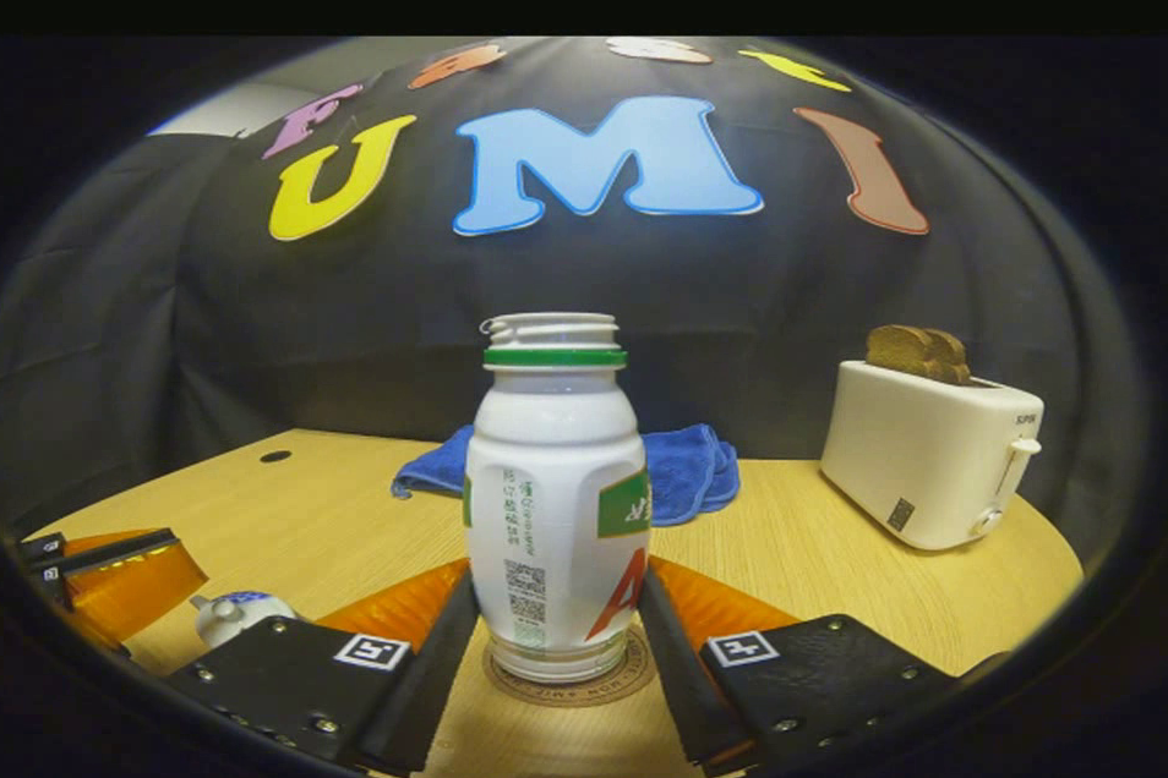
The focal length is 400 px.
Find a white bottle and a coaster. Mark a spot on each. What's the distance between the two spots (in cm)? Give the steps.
White bottle: pixel (555, 451), depth ≈ 9.9 cm
Coaster: pixel (609, 688), depth ≈ 14.2 cm
Offset in the image plane ≈ 11.8 cm
Depth offset = 14.2 - 9.9 = 4.3 cm
Total distance = √(offset in the image plane² + depth offset²) = √(11.8² + 4.3²) = 12.6 cm
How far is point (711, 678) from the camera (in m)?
0.068
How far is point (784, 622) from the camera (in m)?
0.085
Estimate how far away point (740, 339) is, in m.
0.382
